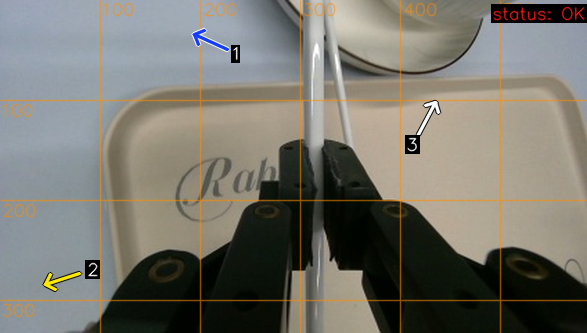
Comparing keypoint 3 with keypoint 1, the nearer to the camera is keypoint 1.
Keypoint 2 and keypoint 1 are 14.3 centimetres apart.
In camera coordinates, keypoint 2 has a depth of 13.0 centimetres.
